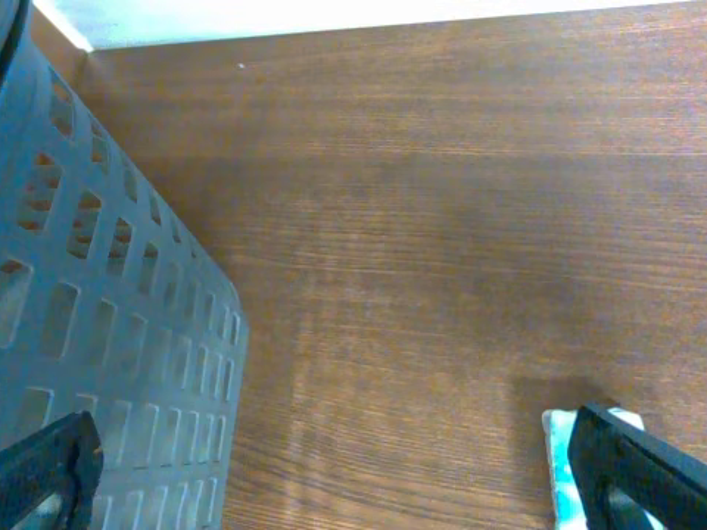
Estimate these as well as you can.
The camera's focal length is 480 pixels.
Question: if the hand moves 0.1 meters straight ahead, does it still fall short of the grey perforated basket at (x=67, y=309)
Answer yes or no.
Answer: No

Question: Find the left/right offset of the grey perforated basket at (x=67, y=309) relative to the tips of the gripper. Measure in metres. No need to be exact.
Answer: Left: 0.09 meters

